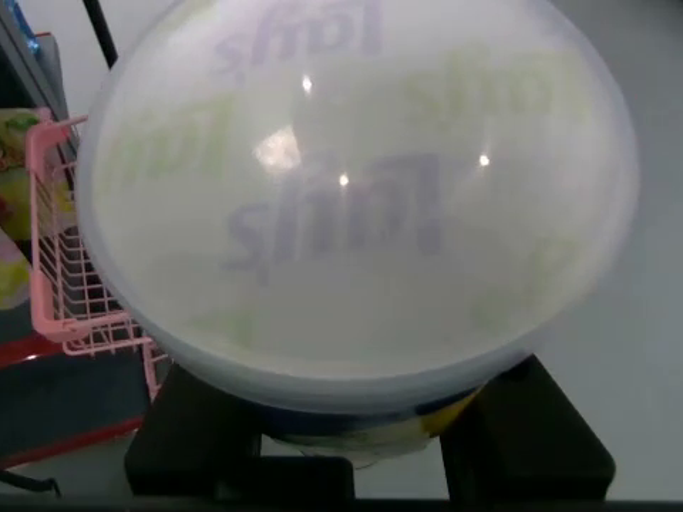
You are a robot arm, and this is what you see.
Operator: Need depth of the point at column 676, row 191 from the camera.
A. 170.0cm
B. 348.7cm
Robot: A
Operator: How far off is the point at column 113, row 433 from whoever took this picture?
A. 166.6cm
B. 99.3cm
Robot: B
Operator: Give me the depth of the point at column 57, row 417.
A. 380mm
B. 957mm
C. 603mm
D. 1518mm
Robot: B
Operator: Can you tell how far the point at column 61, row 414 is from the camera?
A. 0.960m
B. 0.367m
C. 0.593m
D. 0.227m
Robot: A
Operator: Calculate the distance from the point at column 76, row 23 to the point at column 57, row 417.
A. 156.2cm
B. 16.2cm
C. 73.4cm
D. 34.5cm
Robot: A
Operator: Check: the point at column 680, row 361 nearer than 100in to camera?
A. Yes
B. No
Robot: A
